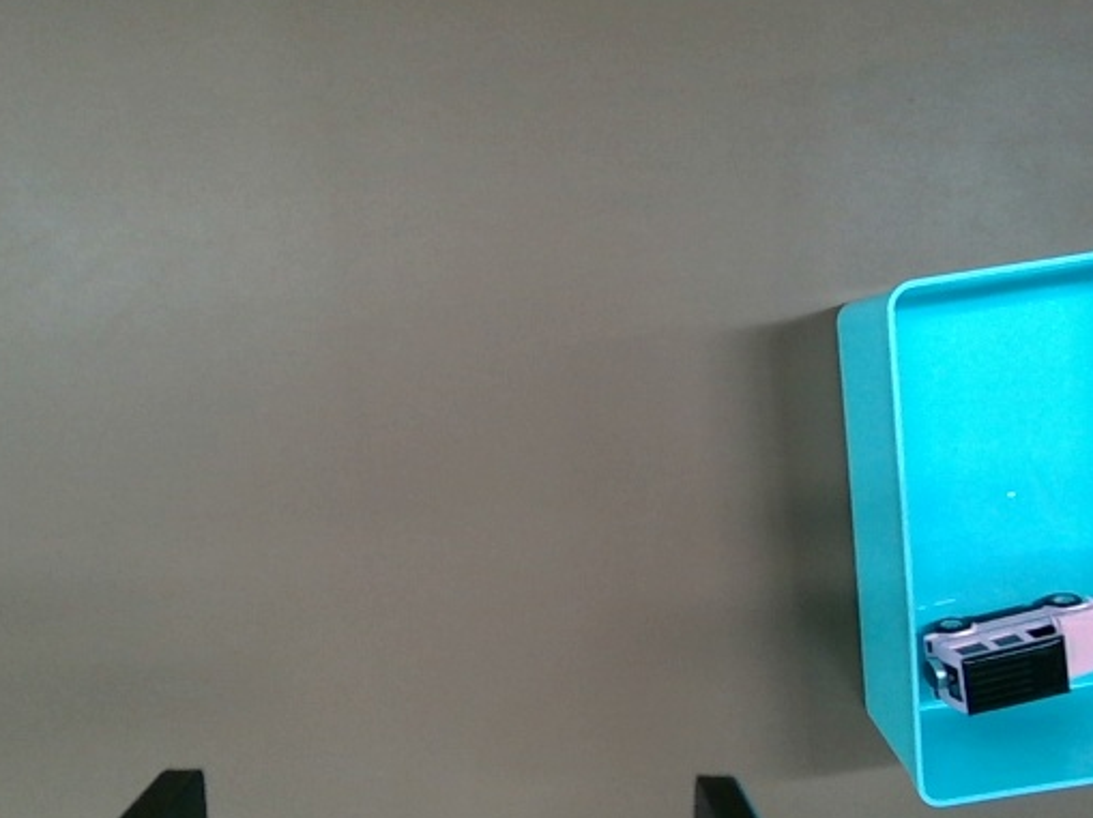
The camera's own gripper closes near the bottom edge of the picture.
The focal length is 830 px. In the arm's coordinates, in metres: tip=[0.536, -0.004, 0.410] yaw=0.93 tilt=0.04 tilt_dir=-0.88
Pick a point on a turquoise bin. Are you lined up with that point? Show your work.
Turquoise bin: at (875, 531)
Where the gripper would land: (499, 480)
Gap right in the image ~ 0.245 m
Gap up in the image ~ -0.031 m
Image right, in the arm's axes = (cos(yaw), sin(yaw)) = (cos(0.93), sin(0.93)) = (0.598, 0.802)
Image up, in the arm's axes = (-sin(yaw), cos(yaw)) = (-0.802, 0.598)
Move = gap right * image right + gap up * image up = 0.245 * (0.598, 0.802) + (-0.031) * (-0.802, 0.598) = (0.171, 0.178) m
Target = tip + move = (0.536, -0.004) + (0.171, 0.178) = (0.707, 0.174) m
Length of the move = sqrt(0.171**2 + 0.178**2) = 0.247 m
Lined up (within 0.02 m)? 0.247 >= 0.02, so no
